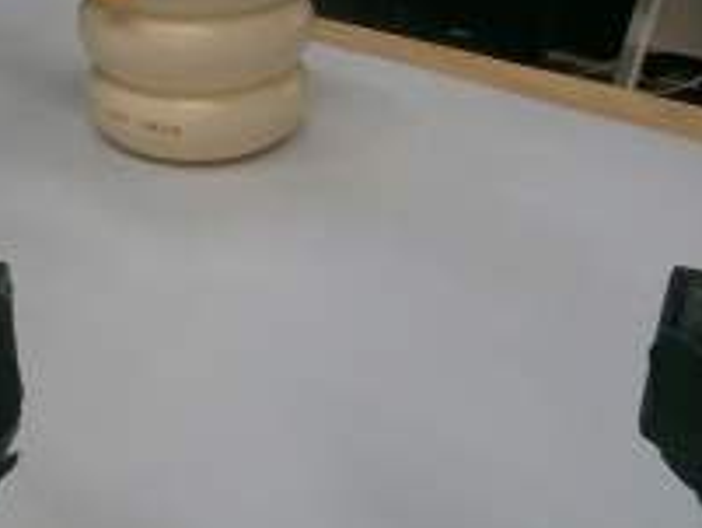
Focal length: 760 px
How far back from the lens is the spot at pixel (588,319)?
26.5 cm
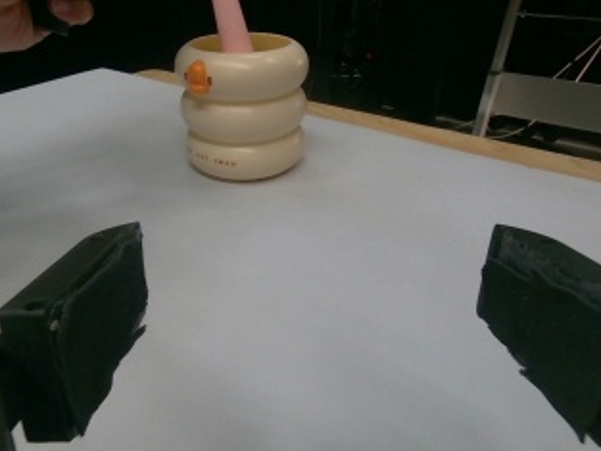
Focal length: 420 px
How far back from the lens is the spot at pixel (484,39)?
168.0 cm
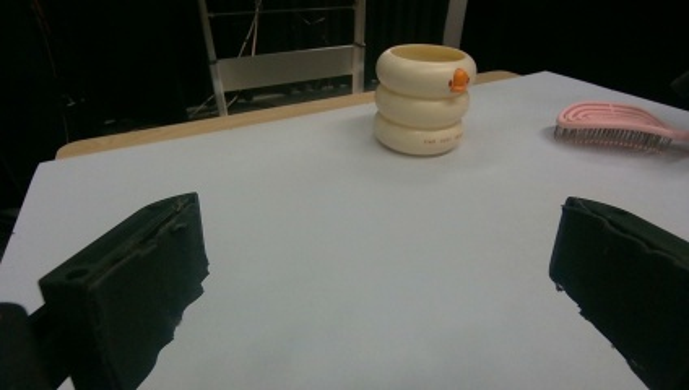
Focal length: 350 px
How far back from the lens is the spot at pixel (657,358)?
6.5 cm
